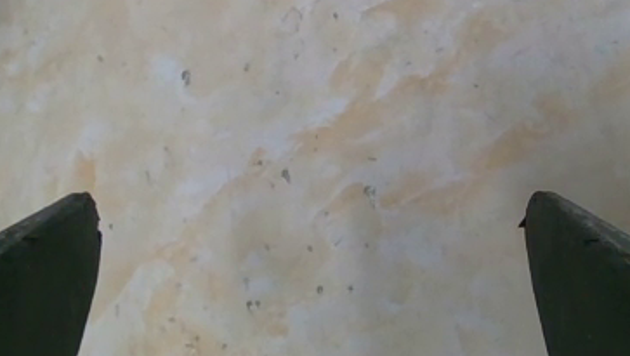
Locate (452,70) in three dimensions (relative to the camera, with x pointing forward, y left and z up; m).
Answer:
(0.215, -0.040, 0.031)

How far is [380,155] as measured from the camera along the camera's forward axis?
0.22m

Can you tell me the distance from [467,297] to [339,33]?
9.0 cm

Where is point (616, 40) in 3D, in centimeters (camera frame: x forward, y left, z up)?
(19.3, -8.0, 3.6)

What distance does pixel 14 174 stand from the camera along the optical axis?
0.30m

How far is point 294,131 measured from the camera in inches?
9.40

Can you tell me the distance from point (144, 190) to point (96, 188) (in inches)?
0.92

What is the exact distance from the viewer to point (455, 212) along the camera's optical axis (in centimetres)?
20.9

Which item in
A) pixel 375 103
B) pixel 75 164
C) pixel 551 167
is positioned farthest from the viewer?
pixel 75 164

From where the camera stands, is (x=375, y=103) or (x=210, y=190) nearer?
(x=375, y=103)

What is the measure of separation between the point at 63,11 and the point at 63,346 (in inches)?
8.09

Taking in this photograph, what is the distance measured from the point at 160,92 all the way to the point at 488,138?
0.12 metres

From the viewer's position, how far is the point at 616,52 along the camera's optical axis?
0.632 ft

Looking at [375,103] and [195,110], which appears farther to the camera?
[195,110]

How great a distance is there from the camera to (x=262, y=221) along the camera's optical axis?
240 millimetres

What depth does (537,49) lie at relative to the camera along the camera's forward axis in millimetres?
203

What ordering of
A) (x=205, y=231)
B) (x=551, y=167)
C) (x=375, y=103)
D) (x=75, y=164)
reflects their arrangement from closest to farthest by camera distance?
(x=551, y=167)
(x=375, y=103)
(x=205, y=231)
(x=75, y=164)

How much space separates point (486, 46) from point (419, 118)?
29 millimetres

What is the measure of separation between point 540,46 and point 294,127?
80 mm

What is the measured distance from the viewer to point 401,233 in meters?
0.22

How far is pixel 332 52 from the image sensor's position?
236 mm

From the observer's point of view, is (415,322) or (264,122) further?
(264,122)

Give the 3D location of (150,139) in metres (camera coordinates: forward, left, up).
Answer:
(0.268, 0.058, 0.014)
